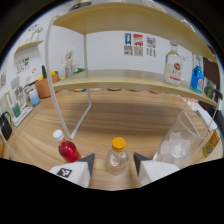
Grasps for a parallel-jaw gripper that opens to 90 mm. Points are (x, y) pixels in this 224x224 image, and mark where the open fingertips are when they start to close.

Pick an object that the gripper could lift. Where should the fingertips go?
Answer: [[105, 155], [130, 156]]

